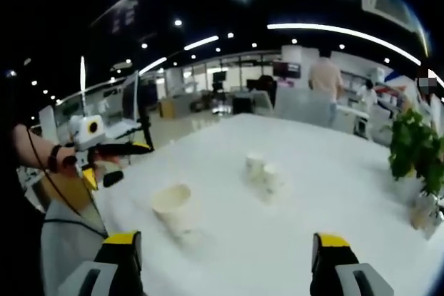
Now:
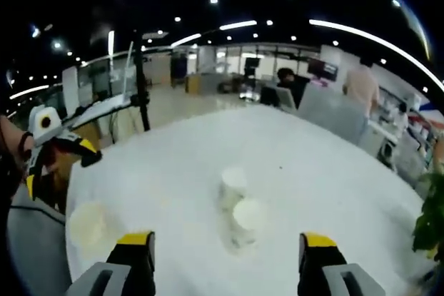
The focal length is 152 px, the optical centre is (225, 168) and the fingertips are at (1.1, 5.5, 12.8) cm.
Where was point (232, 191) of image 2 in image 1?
[257, 163]
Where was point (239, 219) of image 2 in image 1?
[269, 169]
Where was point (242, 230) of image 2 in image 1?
[273, 177]
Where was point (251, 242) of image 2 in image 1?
[280, 185]
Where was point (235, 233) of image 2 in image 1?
[268, 184]
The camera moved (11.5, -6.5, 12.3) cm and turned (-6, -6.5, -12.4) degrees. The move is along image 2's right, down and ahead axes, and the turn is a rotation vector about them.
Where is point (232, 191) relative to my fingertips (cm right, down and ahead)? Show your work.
Same point in image 1: (257, 163)
Lens distortion: small
With the camera's turn undone = (257, 163) rotated by (6, 6.5, 12.4) degrees = (278, 156)
Disparity in x = 278 - 232 = 46 px
Pixels from centre = 278 - 225 = 53 px
Depth = (focal length · move right - pixels from centre · move ahead) / disparity = (152 · 11.5 - 53 · 12.3) / 46 = (1748 - 651.9) / 46 = 1096.1 / 46 = 23.8 cm
Right of the camera = (x - centre x) · depth / focal length = (232 - 225) · 23.8 / 152 = 1.1 cm
Down from the camera = (y - centre y) · depth / focal length = (191 - 168) · 23.8 / 152 = 3.6 cm
Offset = (right, down, depth) - fingertips = (1.1, 3.6, 23.8) - (1.1, 5.5, 12.8) = (0.0, -1.9, 11.0) cm
Between the fingers? no
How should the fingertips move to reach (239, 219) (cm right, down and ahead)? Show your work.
Same point in image 1: (269, 169)
Lens distortion: small
With the camera's turn undone = (269, 169) rotated by (6, 6.5, 12.4) degrees = (289, 165)
Disparity in y = 165 - 219 = -54 px
Pixels from centre = 165 - 168 = -3 px
Depth = (focal length · move down - pixels from centre · move ahead) / disparity = (152 · (-6.5) - (-3) · 12.3) / (-54) = (-988 - (-36.9)) / (-54) = -951.1 / (-54) = 17.6 cm
Right of the camera ≈ 1.7 cm
Down from the camera ≈ 6.2 cm
Offset = (right, down, depth) - fingertips = (1.7, 6.2, 17.6) - (1.1, 5.5, 12.8) = (0.6, 0.7, 4.8) cm
Between the fingers? no
